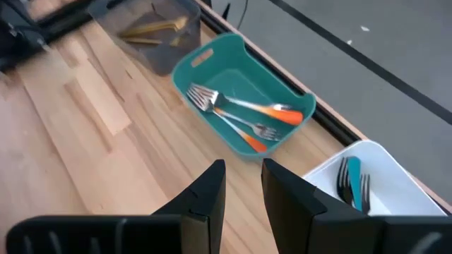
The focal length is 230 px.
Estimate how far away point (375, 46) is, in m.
1.507
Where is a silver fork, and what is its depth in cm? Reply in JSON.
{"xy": [201, 101], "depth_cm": 41.6}
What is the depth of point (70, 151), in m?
0.407
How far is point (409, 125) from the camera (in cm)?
127.2
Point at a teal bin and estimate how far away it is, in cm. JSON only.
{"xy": [219, 67], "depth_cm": 43.5}
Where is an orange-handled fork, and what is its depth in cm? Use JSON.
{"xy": [291, 116], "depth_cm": 35.3}
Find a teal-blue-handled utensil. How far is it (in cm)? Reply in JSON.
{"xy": [354, 162], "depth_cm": 32.9}
